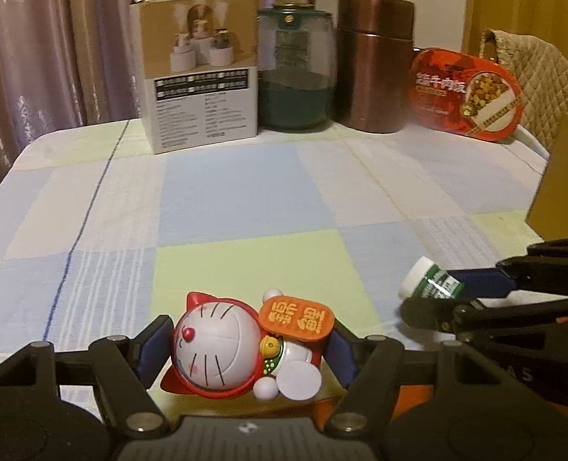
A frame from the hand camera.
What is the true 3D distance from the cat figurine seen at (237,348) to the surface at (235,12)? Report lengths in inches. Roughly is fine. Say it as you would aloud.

Fourteen inches

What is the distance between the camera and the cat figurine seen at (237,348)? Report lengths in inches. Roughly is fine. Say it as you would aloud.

Five inches

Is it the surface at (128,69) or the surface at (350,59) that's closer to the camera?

The surface at (350,59)

